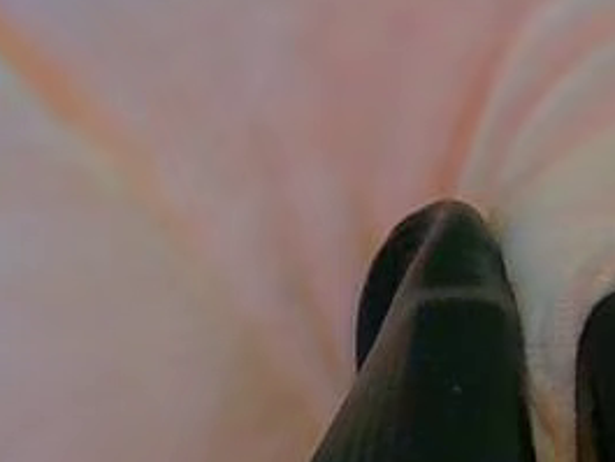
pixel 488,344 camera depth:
0.068 metres
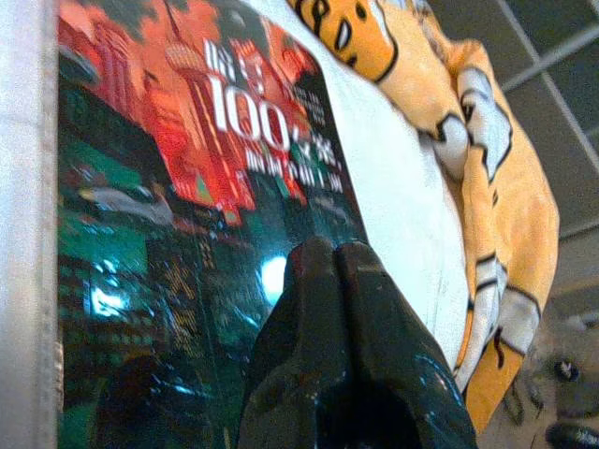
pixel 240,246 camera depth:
0.122 metres
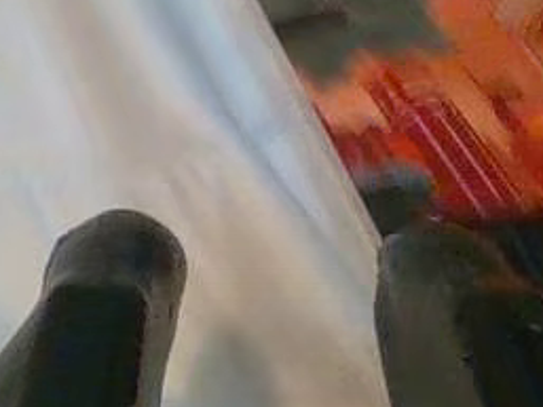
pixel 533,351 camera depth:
0.072 metres
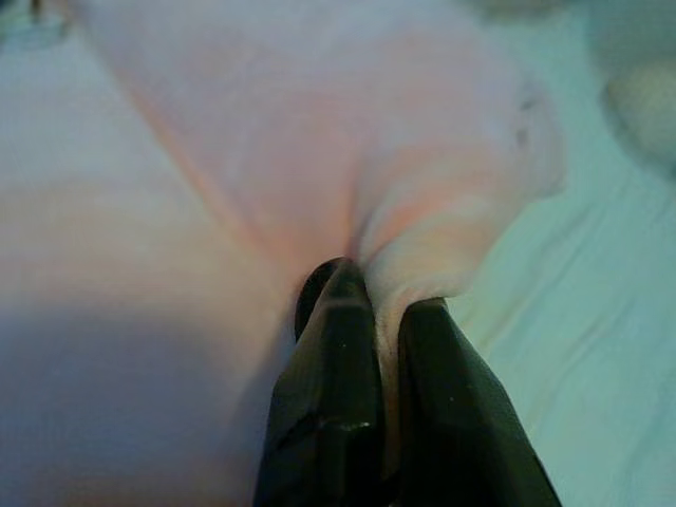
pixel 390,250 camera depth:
0.099 metres
